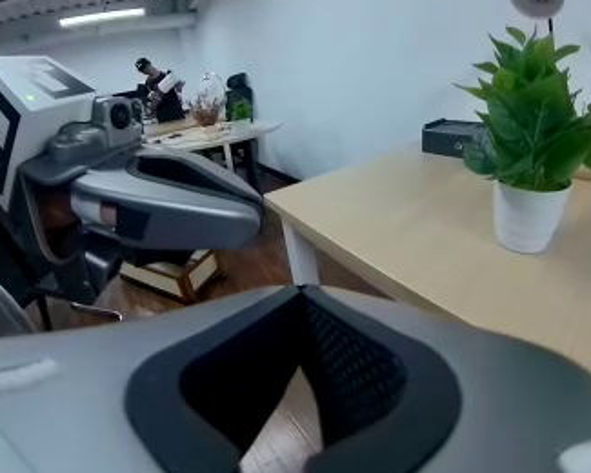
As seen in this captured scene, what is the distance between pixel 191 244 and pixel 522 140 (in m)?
0.345

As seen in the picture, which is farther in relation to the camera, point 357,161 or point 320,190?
point 357,161

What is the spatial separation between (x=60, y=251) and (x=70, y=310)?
166.0 centimetres

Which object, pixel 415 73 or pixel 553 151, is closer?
pixel 553 151

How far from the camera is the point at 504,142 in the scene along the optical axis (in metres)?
0.261

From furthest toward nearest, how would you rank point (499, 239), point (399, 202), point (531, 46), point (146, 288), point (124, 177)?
point (146, 288) → point (399, 202) → point (499, 239) → point (531, 46) → point (124, 177)

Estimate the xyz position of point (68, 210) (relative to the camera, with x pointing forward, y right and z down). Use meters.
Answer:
(0.131, -0.127, -0.007)

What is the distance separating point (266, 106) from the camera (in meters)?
2.487

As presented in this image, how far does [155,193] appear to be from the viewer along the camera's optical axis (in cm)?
13.0

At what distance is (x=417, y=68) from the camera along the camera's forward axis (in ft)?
3.480

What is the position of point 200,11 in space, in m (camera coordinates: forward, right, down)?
(3.116, -1.502, -3.279)

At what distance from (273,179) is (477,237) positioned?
2588 millimetres

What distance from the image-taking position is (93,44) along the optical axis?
312.8 centimetres

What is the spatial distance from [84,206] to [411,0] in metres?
1.433

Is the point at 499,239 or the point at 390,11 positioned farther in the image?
the point at 390,11

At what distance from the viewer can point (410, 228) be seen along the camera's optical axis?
0.410 metres

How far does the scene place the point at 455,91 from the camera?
37.98 inches

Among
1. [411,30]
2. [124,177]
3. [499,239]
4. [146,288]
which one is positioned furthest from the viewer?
[146,288]

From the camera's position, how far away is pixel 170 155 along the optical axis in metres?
0.170

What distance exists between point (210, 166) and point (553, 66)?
35.8 centimetres

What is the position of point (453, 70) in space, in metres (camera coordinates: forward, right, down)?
(0.919, 0.687, -0.671)

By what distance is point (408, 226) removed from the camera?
1.362 ft

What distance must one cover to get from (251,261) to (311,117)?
1.145 m
